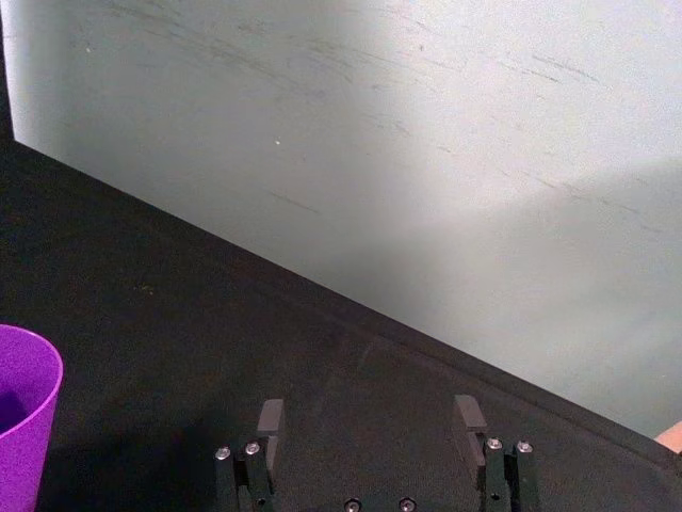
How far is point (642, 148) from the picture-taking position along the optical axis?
0.56 meters

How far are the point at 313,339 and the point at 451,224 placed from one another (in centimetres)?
39.7

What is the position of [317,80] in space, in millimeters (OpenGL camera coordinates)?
(-36, 277, -658)

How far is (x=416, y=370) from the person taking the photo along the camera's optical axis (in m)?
0.36

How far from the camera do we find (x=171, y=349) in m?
0.30

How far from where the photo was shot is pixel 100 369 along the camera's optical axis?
0.27 metres

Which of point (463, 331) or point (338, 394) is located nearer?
point (338, 394)

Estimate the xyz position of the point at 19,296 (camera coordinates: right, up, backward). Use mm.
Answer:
(-233, -29, -302)

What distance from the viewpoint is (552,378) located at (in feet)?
2.37

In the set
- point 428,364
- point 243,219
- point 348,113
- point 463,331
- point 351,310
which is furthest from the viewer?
point 243,219

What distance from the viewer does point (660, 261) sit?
0.60 meters

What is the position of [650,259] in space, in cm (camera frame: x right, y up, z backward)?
(44.9, -0.4, -60.2)

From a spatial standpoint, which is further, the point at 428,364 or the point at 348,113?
the point at 348,113

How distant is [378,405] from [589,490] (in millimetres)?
169

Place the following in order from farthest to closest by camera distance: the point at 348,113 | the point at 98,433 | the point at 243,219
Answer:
the point at 243,219
the point at 348,113
the point at 98,433

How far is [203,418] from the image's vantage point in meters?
0.27

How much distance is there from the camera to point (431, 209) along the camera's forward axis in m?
0.68

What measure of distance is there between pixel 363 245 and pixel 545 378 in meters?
0.39

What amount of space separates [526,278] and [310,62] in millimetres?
484

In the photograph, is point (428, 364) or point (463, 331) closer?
point (428, 364)

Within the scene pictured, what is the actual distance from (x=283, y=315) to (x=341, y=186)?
0.38 m

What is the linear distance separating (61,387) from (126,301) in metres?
0.09

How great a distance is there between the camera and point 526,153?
0.60 meters
